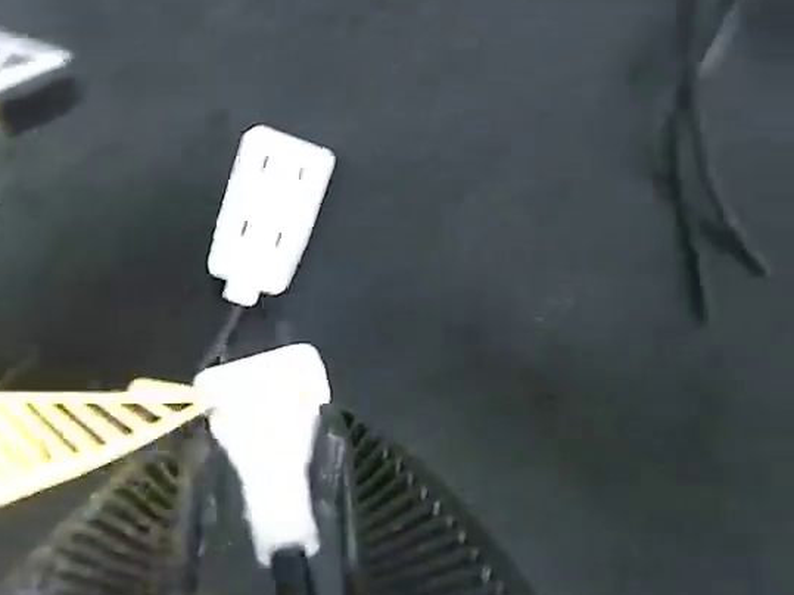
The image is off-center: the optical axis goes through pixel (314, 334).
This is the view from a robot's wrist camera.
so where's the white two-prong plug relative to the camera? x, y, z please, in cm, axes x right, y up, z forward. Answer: (-0.9, -1.2, 12.7)
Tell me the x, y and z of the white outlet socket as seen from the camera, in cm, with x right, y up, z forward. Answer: (-1.3, 4.3, 22.8)
